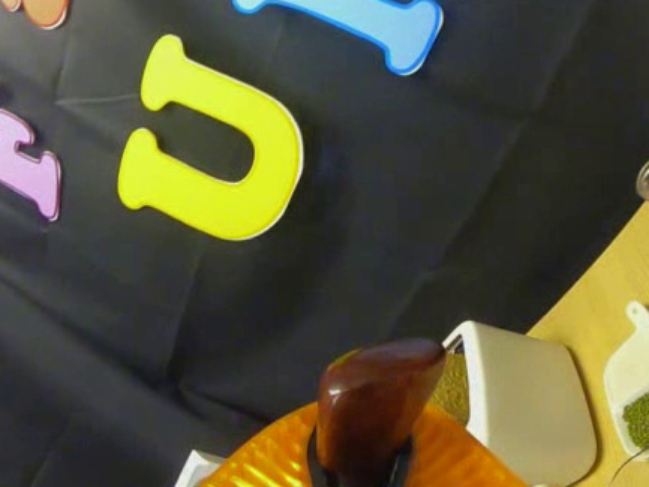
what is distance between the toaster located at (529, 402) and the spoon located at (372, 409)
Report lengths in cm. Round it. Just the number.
44

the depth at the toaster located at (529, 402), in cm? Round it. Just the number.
45

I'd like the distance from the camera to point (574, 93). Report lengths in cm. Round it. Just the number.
56

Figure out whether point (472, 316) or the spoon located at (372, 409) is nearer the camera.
spoon located at (372, 409)

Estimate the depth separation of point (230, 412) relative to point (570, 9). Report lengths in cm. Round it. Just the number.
53

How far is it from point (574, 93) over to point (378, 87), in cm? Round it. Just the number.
27

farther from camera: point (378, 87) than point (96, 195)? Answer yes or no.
No

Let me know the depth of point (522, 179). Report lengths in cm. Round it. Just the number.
65

